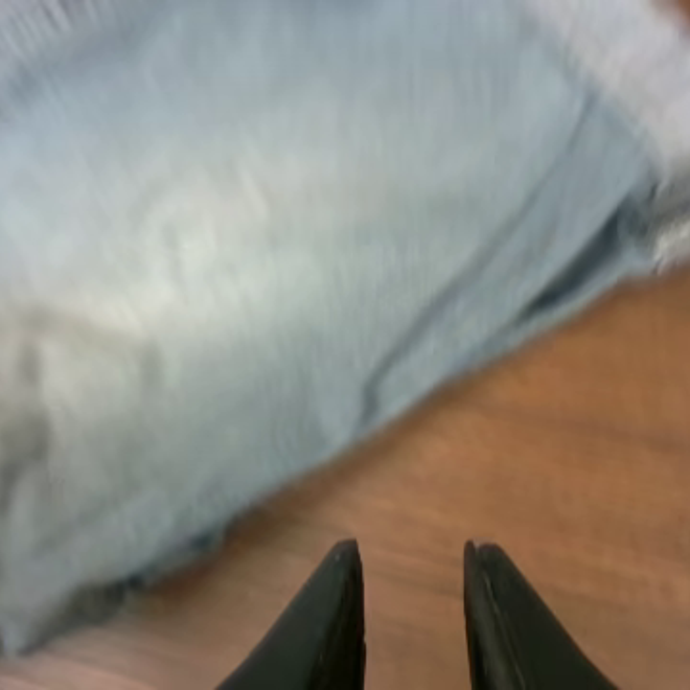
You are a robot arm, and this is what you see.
Lining up the fingers on the denim seen at [206, 217] means moving them 8.9 centimeters left and 1.4 centimeters up.
The denim seen at [206, 217] lies ahead of the gripper tips, along the gripper axis, by 17.4 centimeters.
